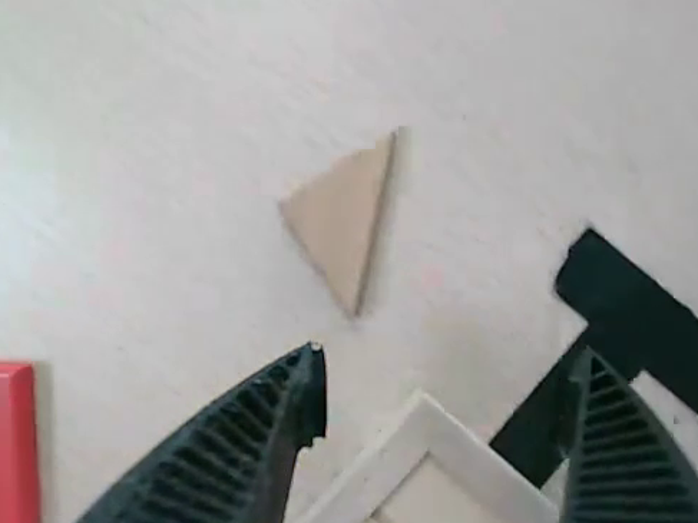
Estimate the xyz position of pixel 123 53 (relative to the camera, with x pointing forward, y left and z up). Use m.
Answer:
(0.172, 0.058, 0.054)

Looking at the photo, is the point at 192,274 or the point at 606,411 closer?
the point at 606,411

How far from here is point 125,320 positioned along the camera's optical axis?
0.174m

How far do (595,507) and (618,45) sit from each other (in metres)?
0.129

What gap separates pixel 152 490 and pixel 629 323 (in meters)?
0.130

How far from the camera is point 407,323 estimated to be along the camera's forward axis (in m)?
0.173

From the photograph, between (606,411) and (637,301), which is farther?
(637,301)

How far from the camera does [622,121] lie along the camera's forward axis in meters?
0.172

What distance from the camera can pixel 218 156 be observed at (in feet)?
0.563

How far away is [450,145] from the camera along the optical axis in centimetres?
17.2

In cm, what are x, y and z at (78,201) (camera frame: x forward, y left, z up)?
(17.3, 7.1, 1.6)

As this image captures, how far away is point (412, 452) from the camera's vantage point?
0.172 meters

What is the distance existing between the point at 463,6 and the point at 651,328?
0.322 feet

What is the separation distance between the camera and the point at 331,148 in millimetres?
172

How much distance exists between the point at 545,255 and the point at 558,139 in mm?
31

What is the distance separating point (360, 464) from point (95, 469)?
0.071 meters

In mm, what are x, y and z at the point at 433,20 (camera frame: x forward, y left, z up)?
(171, -22, 63)

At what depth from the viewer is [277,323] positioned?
6.84 inches

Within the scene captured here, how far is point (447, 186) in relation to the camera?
6.78 inches

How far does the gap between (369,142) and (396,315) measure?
0.047 meters

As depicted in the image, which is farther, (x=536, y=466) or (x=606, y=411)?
(x=536, y=466)
